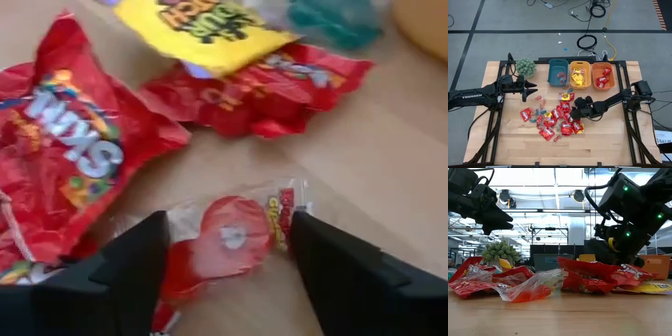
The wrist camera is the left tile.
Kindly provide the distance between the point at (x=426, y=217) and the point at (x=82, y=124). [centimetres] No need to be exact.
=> Around 12 centimeters
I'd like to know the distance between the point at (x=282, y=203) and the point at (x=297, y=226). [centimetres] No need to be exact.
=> Around 1 centimeter
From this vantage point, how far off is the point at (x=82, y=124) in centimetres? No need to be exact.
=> Around 10 centimeters
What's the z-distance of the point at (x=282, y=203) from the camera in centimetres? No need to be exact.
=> Around 10 centimeters
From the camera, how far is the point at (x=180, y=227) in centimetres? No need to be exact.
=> Around 10 centimeters
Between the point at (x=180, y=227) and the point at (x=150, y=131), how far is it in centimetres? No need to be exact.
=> Around 4 centimeters
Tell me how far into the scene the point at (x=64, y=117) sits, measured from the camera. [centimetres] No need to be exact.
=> Around 10 centimeters
